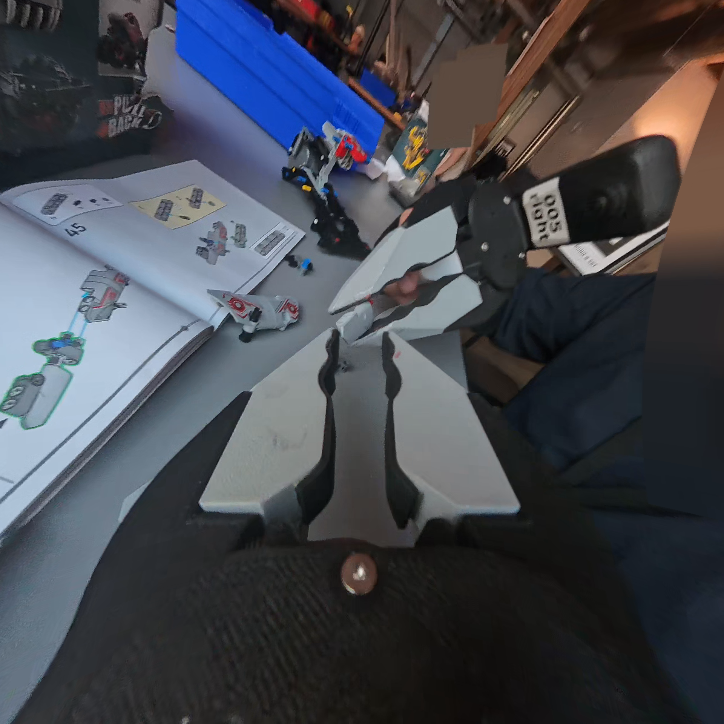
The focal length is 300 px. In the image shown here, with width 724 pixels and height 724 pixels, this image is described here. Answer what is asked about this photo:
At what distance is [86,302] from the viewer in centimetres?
13.7

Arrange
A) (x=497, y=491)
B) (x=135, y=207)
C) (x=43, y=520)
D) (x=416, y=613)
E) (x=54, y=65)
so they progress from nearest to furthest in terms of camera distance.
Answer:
(x=416, y=613), (x=497, y=491), (x=43, y=520), (x=54, y=65), (x=135, y=207)

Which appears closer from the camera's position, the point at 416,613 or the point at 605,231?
the point at 416,613

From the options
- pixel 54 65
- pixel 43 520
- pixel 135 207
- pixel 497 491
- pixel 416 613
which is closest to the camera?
pixel 416 613

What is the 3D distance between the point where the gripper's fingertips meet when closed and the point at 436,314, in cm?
6.0

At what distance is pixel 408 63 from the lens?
412.2 cm

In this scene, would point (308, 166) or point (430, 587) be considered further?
point (308, 166)

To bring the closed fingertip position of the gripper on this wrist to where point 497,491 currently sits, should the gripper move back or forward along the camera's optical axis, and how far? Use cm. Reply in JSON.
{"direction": "back", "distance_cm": 8.6}

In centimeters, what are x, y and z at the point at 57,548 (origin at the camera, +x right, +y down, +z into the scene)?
(-10.4, 6.4, 10.4)

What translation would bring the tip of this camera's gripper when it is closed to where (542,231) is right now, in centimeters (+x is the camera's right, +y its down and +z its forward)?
(12.4, -7.5, 5.7)

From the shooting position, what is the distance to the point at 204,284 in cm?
20.3

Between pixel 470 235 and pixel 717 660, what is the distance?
288mm

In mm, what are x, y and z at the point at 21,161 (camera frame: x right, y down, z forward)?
(-195, -115, 174)

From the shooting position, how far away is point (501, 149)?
135.73 inches

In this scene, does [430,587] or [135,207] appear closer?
[430,587]

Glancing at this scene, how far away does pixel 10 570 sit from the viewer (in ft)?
0.314

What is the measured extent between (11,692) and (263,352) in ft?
0.523

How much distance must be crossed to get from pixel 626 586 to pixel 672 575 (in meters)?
0.029

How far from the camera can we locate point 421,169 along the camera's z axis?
2.676 ft

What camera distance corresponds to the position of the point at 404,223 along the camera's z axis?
0.175 m

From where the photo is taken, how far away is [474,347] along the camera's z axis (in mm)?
1408

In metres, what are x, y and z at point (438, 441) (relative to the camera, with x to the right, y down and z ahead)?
(0.020, 0.020, 0.078)

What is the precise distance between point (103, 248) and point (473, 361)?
528mm

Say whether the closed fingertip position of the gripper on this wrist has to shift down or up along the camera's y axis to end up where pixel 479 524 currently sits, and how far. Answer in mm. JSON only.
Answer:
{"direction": "down", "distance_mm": 48}

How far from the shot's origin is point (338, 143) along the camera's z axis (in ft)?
1.149

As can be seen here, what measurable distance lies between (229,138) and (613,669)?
0.516m

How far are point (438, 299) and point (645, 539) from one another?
235 mm
